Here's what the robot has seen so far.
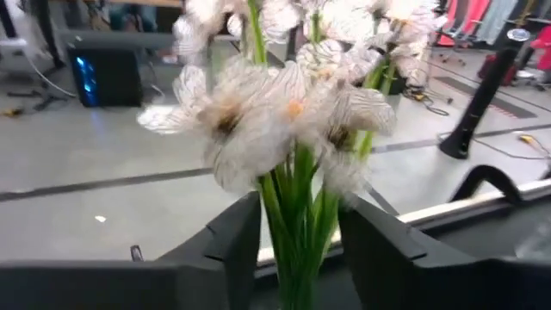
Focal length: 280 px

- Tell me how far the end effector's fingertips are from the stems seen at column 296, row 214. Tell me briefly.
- The gap is 0.5 centimetres.
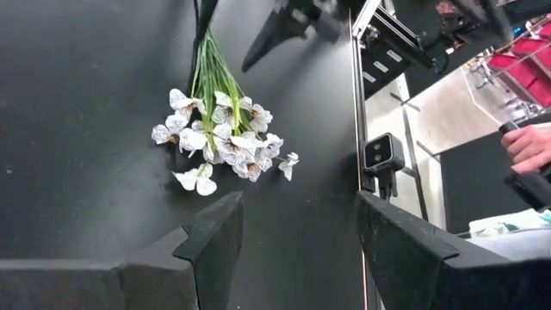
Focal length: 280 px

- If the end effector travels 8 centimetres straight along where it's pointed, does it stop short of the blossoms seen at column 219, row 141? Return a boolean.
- True
